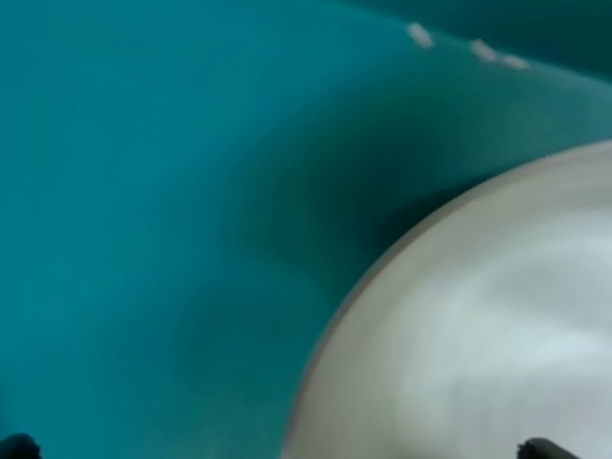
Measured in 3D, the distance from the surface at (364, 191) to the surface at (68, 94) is 0.080 meters.
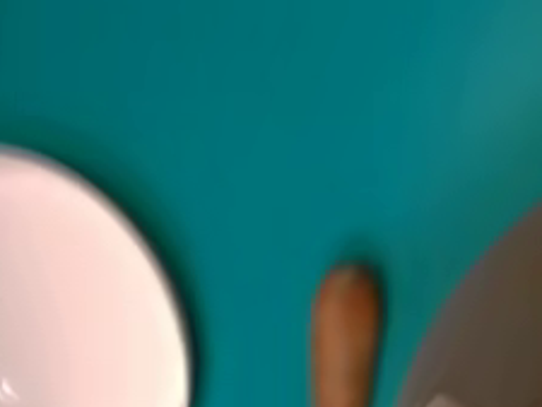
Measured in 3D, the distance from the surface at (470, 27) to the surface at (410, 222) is 0.078 meters.
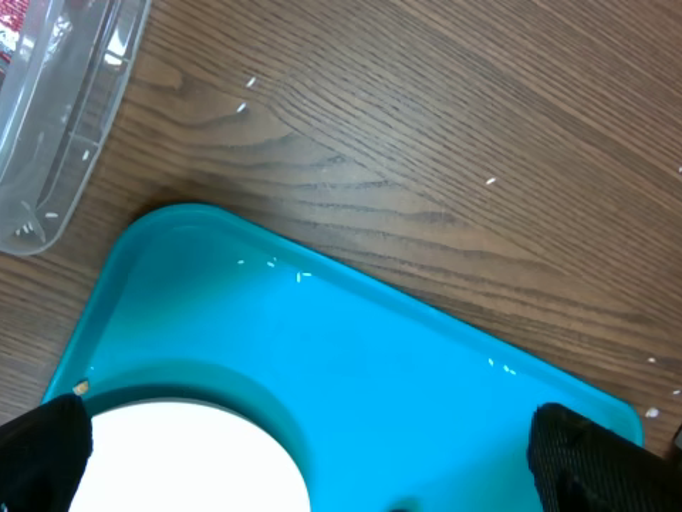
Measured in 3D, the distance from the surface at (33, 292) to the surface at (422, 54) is 0.266 meters.
